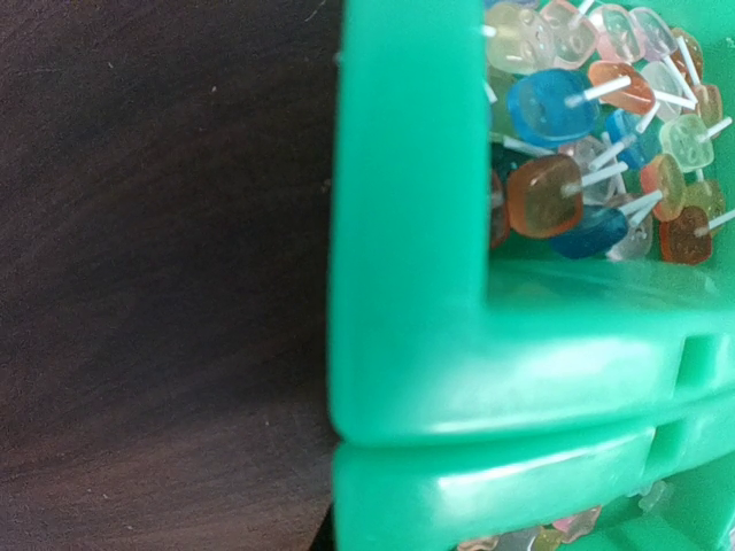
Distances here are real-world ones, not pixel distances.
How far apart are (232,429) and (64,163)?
0.382 ft

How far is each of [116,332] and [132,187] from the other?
5.2 cm

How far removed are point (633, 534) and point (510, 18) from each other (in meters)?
0.20

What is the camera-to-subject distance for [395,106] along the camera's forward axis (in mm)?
45

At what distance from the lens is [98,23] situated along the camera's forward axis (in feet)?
0.31

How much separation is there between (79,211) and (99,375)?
0.202ft

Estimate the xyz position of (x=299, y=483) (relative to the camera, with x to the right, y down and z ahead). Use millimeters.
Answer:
(-30, 77, 135)

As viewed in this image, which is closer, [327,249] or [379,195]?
[379,195]

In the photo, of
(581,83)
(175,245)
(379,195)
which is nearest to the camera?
(379,195)

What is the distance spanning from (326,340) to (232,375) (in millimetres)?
36

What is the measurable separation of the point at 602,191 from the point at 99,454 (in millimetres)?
211

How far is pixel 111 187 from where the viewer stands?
10.8 centimetres

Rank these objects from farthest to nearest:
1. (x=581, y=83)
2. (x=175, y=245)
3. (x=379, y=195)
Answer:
1. (x=175, y=245)
2. (x=581, y=83)
3. (x=379, y=195)

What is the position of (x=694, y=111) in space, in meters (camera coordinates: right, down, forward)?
(0.117, -0.065, 0.099)

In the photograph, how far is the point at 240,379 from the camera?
0.409 feet

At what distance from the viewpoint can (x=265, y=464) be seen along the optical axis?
0.434ft

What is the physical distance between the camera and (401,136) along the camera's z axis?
45 mm

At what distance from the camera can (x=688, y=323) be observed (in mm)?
51

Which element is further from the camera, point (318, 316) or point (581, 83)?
point (318, 316)

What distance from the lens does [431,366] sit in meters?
0.05

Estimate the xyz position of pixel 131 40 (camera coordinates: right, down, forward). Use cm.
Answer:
(-8.6, -8.7, 9.8)

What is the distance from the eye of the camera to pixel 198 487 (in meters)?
0.13

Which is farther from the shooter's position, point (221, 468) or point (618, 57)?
point (221, 468)
